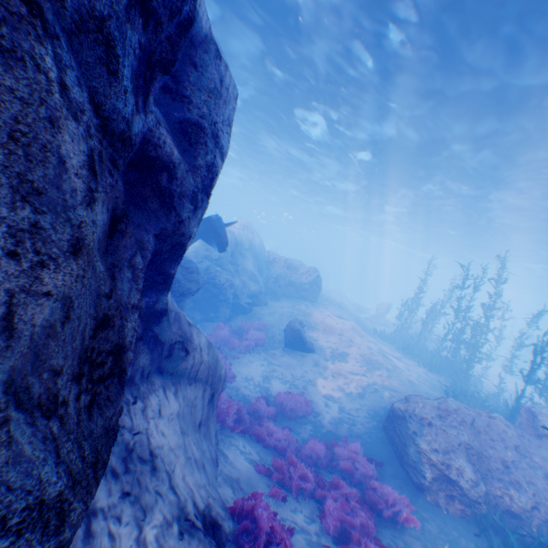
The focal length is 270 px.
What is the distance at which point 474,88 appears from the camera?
11297 mm

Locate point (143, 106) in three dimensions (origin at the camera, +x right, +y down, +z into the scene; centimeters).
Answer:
(-113, -145, 238)

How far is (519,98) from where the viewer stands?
11.0m

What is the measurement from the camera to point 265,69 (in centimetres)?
1497

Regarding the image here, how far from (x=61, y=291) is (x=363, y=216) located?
1571 inches

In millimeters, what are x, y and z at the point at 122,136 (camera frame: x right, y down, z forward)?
(-1162, -1057, 2107)

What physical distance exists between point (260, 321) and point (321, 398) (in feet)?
21.0

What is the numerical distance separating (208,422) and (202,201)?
4.82 metres

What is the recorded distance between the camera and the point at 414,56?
10.8 metres

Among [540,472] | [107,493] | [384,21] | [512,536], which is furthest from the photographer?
[384,21]

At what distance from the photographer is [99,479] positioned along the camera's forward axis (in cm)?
170

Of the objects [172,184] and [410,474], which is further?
[410,474]

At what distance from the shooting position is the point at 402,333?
2328 cm

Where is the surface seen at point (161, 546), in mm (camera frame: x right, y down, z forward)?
(-1237, 2996, 3010)

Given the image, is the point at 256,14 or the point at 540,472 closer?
the point at 540,472

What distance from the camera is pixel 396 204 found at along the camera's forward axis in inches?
1117

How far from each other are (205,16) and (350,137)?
58.6ft

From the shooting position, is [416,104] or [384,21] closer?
[384,21]

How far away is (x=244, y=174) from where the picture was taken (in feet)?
129

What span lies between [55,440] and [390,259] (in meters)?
77.5

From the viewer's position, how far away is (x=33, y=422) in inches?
50.0

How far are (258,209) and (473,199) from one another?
5348 cm

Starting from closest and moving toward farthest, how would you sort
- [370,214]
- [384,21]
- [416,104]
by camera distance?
[384,21] → [416,104] → [370,214]
